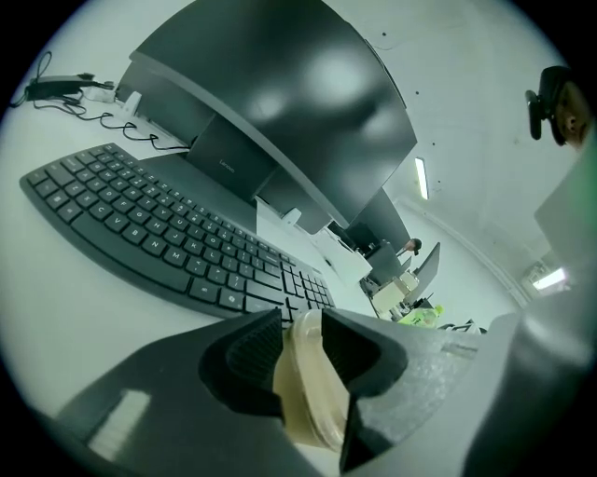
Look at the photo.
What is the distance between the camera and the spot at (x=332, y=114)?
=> about 183 mm
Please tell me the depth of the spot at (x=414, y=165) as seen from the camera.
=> about 2400 mm
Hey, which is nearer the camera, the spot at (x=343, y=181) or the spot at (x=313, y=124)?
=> the spot at (x=313, y=124)
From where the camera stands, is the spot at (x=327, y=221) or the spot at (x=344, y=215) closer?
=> the spot at (x=344, y=215)
